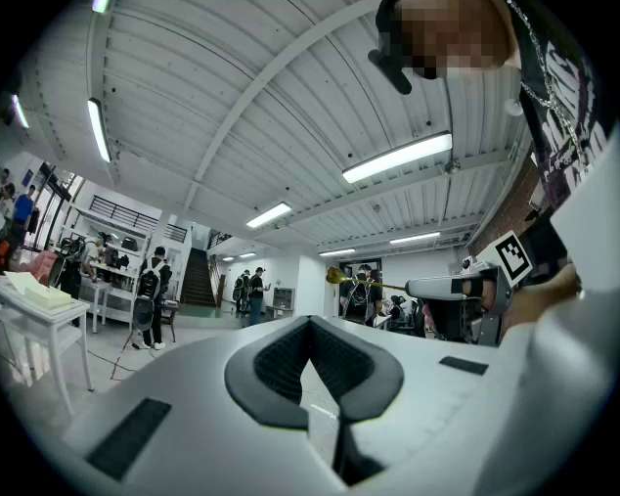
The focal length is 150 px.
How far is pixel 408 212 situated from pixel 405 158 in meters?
1.945

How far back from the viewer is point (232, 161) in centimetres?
180.8

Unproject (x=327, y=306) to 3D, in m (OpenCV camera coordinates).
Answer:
(0.642, 2.191, 5.271)

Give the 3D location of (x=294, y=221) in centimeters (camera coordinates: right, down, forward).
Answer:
(-32.9, -57.6, 315.4)

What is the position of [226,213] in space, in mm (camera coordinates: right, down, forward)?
(-2071, -848, 3302)

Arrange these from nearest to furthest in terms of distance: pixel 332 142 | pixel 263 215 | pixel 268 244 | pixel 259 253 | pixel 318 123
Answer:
pixel 318 123 < pixel 332 142 < pixel 263 215 < pixel 268 244 < pixel 259 253

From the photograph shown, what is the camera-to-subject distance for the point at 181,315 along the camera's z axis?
2.635 m

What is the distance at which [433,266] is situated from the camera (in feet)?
13.458

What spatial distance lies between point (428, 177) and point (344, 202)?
4.413ft

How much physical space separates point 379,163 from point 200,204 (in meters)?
3.656

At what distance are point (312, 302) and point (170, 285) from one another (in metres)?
5.116

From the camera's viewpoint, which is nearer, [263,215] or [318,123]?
[318,123]

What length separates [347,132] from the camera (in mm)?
1377

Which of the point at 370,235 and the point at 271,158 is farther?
the point at 370,235

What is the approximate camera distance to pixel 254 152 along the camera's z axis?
1667 millimetres

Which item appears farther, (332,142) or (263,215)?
(263,215)

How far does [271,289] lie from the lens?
15.657ft

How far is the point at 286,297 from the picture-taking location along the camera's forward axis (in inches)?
167.75

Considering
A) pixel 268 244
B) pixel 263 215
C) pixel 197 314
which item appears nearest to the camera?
pixel 263 215

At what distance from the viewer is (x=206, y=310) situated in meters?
3.718

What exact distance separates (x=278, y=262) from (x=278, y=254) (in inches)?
11.34

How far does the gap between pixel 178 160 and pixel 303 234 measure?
334.2cm

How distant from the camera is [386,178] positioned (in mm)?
1976
